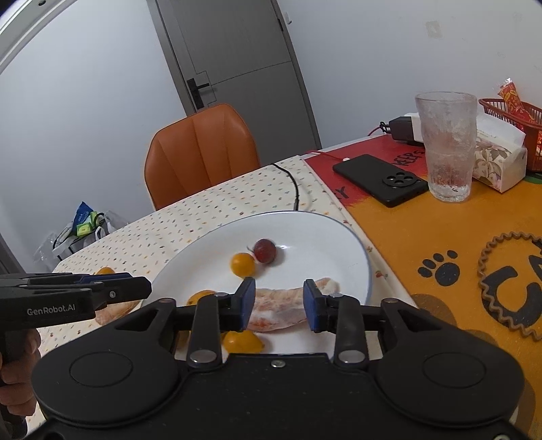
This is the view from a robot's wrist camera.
Input: How far is the plate located at x=338, y=243 located from the pomelo segment located at x=277, y=303 in centimeters? Number only.
Output: 7.5
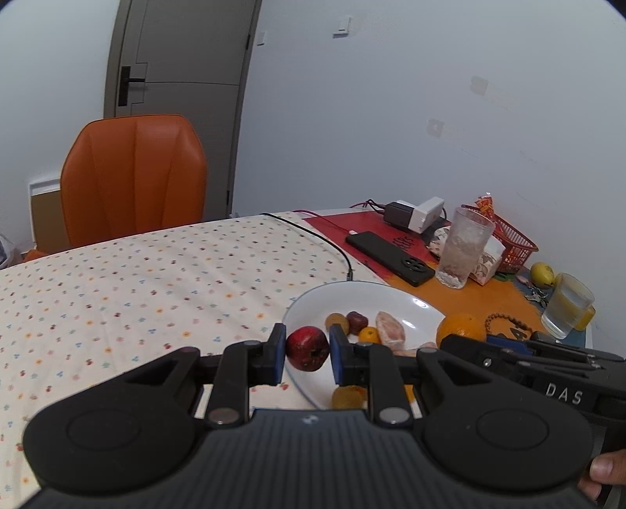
Input: How far is the black phone located at x=391, y=257 located from the orange located at x=461, y=330 in centimeters? Number only.
Output: 33.6
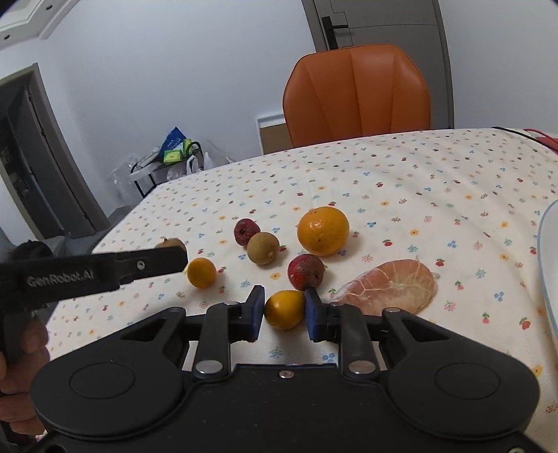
Input: How far is the peeled pomelo segment located at x=391, y=286 located from the brown round fruit located at x=263, y=248 in centimeters? Number only.
Output: 10.3
